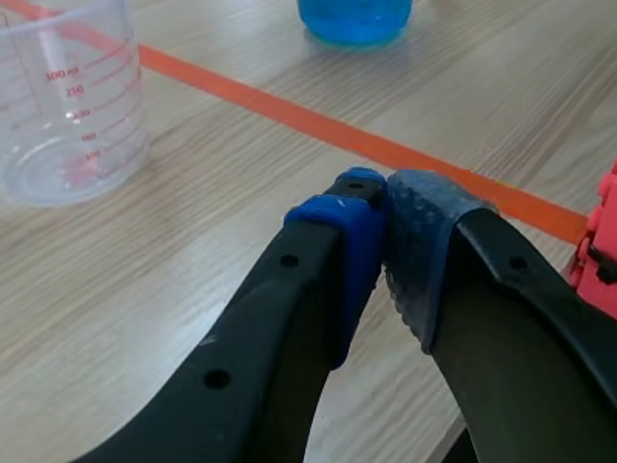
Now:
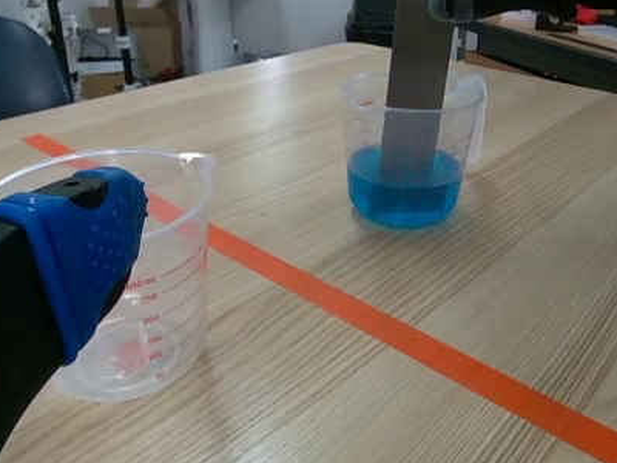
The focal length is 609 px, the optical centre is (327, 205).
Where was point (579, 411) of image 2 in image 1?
[518, 188]
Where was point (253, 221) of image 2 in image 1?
[202, 47]
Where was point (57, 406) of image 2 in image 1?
[6, 215]
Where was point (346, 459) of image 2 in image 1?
hidden
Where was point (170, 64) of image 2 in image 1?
out of view
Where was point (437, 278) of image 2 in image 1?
[387, 86]
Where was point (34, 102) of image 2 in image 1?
out of view
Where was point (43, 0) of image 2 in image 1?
out of view
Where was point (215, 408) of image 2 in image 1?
[160, 207]
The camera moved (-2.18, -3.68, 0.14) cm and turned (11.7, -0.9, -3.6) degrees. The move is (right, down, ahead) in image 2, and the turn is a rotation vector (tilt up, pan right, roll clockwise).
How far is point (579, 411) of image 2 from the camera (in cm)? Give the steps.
Same point in image 1: (518, 188)
Lens distortion: small
Corrected for the turn = (518, 188) rotated by (-11.7, 0.9, 3.6) degrees = (529, 326)
Parallax in y = 326 - 411 = -85 px
Pixels from centre = 326 - 205 = 121 px
Depth = (focal length * move down - pixels from centre * move ahead) / parallax = (609 * (-3.68) - 121 * 0.14) / (-85) = (-2241.12 - 16.94) / (-85) = -2258.06 / (-85) = 26.6 cm
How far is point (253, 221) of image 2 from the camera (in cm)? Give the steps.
Same point in image 1: (202, 47)
Lens distortion: small
Corrected for the turn = (202, 47) rotated by (-11.7, 0.9, 3.6) degrees = (222, 168)
Parallax in y = 168 - 221 = -53 px
Pixels from centre = 168 - 205 = -37 px
Depth = (focal length * move down - pixels from centre * move ahead) / parallax = (609 * (-3.68) - (-37) * 0.14) / (-53) = (-2241.12 - (-5.18)) / (-53) = -2235.94 / (-53) = 42.2 cm
